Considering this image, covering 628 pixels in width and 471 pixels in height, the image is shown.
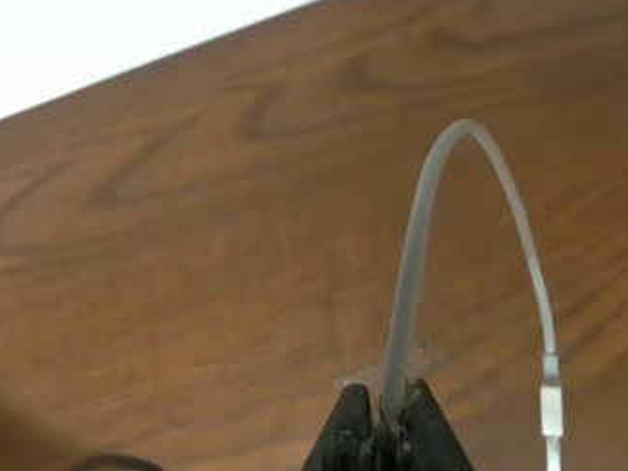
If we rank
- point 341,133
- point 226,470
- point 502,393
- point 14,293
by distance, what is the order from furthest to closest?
point 14,293
point 341,133
point 226,470
point 502,393

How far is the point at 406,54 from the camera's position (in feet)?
1.608

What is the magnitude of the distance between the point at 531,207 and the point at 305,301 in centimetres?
17.9

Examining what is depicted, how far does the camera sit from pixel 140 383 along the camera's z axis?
0.483 m

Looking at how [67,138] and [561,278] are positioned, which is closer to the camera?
[561,278]

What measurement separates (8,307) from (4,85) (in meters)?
0.182

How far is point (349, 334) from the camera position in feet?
1.479

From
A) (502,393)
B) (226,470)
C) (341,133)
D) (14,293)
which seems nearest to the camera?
(502,393)

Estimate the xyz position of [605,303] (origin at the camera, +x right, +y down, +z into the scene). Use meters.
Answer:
(0.201, 0.047, 0.411)

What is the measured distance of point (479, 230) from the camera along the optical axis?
0.444m

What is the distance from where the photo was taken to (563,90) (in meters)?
0.451

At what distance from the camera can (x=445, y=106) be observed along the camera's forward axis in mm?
472

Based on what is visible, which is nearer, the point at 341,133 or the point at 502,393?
the point at 502,393

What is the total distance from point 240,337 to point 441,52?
271 mm

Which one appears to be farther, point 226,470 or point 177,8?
point 177,8

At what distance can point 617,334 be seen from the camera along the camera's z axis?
405 mm

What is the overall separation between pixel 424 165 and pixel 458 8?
0.450 feet

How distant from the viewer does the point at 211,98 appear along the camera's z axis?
525 millimetres

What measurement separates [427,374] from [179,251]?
0.214 meters

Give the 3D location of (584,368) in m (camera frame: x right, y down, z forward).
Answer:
(0.183, 0.090, 0.405)

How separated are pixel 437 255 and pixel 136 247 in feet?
0.782

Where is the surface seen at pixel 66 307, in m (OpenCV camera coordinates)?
(-0.195, 0.056, 0.514)

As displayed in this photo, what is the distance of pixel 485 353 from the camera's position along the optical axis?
0.424m
